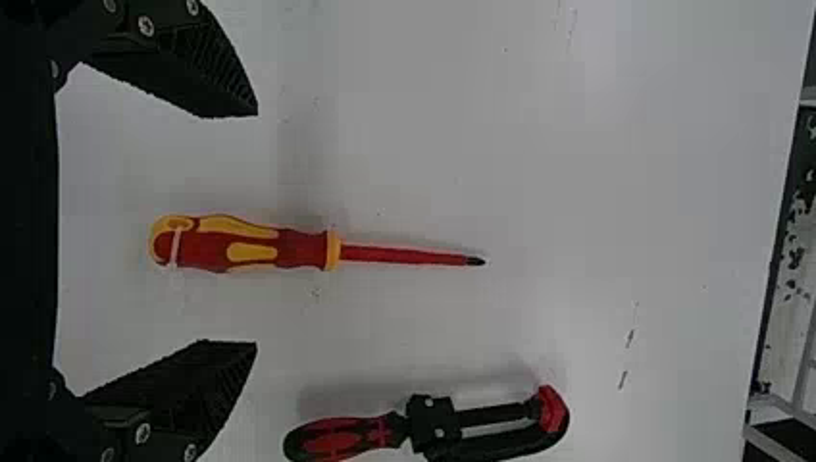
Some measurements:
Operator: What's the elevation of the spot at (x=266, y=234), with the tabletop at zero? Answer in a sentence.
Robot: It's 2.0 cm up.
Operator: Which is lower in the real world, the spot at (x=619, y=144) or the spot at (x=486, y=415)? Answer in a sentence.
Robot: It's the spot at (x=619, y=144).
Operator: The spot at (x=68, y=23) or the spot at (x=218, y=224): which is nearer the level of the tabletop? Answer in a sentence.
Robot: It's the spot at (x=218, y=224).
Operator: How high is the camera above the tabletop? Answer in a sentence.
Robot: It's 26.2 cm up.
